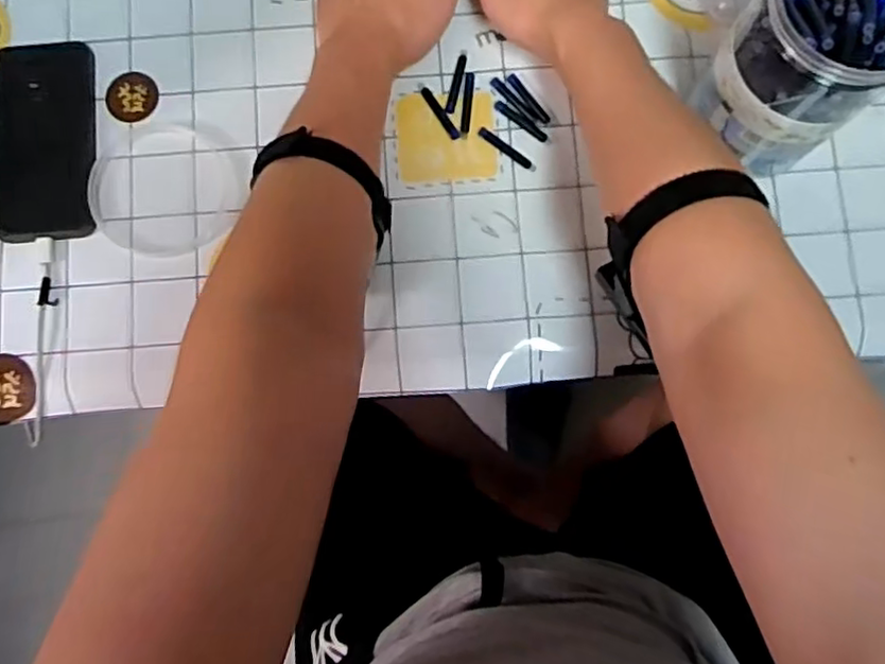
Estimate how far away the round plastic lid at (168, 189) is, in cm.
51.5
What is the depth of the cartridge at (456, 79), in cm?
51.8
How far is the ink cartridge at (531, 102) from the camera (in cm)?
52.2
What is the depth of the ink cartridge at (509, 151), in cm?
51.7
